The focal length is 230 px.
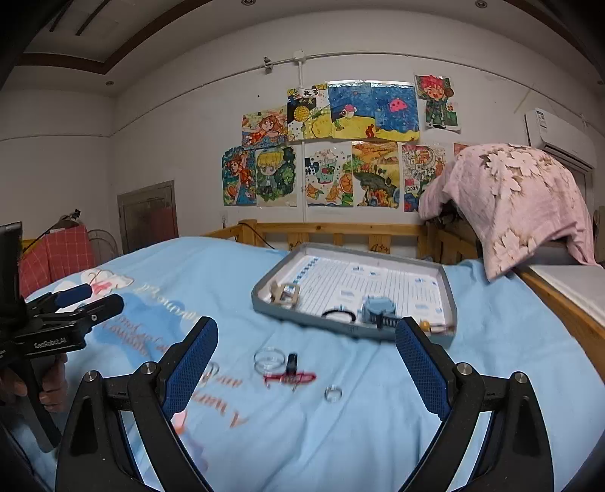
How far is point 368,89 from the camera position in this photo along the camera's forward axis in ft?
3.391

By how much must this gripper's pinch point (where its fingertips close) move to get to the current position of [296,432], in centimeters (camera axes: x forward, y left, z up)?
(5.1, 0.9, -13.8)

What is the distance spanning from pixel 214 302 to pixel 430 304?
0.411 meters

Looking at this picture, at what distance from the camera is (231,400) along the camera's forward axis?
0.217 metres

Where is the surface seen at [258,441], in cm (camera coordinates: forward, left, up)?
(16.7, 4.4, -17.8)

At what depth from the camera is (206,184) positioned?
144.3 centimetres

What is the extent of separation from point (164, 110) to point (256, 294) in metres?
1.915

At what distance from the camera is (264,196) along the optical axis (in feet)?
4.453

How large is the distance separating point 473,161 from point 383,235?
70.3 cm

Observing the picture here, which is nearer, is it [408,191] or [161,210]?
[408,191]

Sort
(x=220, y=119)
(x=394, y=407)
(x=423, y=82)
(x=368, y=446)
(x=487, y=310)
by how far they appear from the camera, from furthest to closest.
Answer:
(x=220, y=119)
(x=423, y=82)
(x=487, y=310)
(x=394, y=407)
(x=368, y=446)

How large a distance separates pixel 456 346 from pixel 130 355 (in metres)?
0.477

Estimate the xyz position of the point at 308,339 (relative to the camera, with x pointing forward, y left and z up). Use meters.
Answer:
(0.344, -0.007, -0.129)

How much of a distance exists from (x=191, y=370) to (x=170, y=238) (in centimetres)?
189.3

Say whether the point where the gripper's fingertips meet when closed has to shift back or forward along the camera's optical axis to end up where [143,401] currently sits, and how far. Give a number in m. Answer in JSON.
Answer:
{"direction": "back", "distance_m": 0.082}

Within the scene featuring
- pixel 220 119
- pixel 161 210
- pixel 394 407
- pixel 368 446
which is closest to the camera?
pixel 368 446

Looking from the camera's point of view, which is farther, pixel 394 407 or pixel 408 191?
pixel 408 191

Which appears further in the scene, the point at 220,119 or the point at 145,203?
the point at 145,203

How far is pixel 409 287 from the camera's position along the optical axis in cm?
45.1

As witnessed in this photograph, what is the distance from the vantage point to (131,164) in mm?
1596

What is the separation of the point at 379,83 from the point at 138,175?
2009 millimetres

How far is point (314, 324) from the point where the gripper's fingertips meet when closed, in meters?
0.241

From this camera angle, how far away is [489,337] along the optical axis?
24.6 centimetres

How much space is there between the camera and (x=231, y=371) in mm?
270

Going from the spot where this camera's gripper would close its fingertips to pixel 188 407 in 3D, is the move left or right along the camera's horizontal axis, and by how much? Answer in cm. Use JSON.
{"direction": "left", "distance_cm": 12.9}

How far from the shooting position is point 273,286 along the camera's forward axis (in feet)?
1.326

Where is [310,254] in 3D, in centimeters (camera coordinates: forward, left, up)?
(59.7, -1.6, 0.2)
